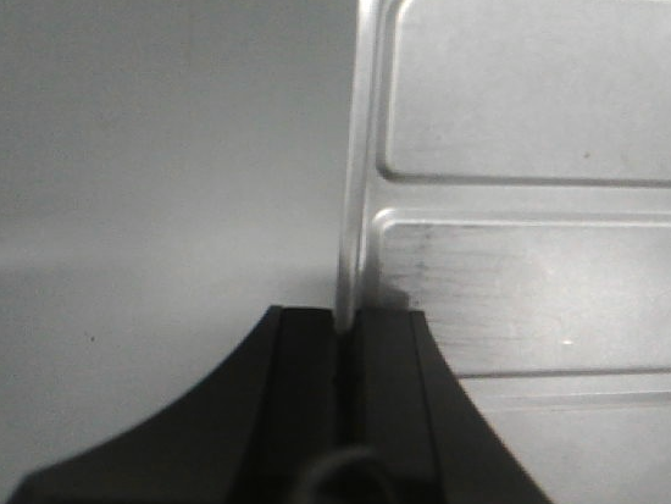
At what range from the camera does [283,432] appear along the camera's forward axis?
80mm

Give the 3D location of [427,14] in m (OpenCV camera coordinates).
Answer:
(0.017, -0.045, 0.113)

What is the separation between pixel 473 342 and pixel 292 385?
60 millimetres

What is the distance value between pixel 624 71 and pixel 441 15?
41 millimetres

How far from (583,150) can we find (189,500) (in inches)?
4.14

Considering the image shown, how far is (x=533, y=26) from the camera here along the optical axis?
11.6 centimetres

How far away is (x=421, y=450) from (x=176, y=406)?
0.102 feet

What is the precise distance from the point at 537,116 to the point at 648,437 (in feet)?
0.28

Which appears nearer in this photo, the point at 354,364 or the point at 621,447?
the point at 354,364

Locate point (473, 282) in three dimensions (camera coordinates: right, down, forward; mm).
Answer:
(30, 7, 132)

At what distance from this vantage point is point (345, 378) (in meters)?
0.10

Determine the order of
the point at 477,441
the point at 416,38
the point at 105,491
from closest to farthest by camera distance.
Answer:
the point at 105,491 < the point at 477,441 < the point at 416,38

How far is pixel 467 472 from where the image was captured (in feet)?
0.23

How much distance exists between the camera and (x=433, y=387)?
89mm

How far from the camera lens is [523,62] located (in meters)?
0.12

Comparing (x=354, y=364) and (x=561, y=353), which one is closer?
(x=354, y=364)

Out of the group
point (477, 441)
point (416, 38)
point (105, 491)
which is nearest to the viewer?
point (105, 491)

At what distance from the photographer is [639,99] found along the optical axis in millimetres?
124

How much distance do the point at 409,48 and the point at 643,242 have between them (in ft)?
0.22

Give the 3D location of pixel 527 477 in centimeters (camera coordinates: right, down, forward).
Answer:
(2.1, 2.5, 6.9)

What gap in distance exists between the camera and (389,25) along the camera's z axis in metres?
0.11

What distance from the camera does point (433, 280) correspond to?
13.0 cm

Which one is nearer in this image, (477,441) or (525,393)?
(477,441)
